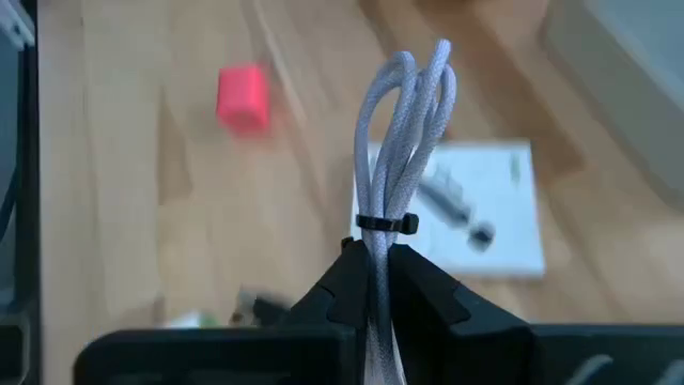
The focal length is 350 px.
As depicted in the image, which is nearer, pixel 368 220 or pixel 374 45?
pixel 368 220

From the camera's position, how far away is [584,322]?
0.634 ft

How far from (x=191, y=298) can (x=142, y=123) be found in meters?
0.16

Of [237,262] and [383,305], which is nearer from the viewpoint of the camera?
[383,305]

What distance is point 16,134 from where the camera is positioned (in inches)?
12.27

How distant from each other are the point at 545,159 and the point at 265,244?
19.7 cm

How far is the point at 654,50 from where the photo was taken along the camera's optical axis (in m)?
0.25

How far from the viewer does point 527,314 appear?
0.652 ft

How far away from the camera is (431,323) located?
65 mm

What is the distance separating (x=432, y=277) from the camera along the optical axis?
0.08 metres

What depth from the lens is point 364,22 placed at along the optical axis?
29.8 centimetres

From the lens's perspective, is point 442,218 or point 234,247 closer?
point 442,218

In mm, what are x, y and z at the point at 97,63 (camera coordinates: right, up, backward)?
(-240, 124, -330)

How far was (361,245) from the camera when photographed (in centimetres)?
10.0

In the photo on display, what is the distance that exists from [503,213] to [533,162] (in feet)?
0.16

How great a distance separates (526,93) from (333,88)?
0.470 ft

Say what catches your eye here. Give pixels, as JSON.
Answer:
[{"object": "bundled white cable", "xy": [401, 160]}]

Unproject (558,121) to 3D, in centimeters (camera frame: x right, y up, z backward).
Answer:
(14.6, 4.9, -23.8)
